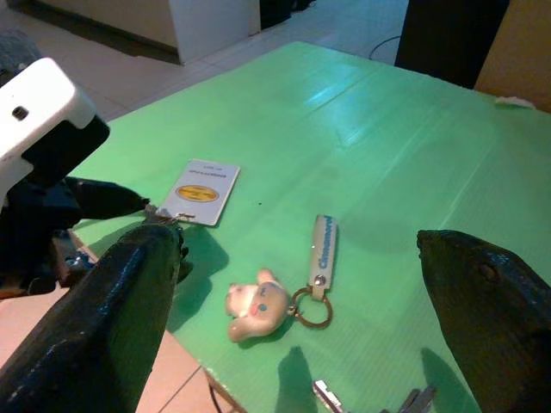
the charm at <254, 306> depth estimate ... 20.7cm.
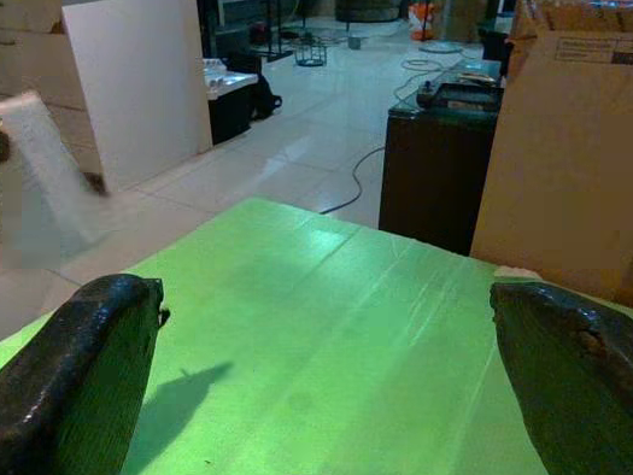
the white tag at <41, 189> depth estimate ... 22.5cm.
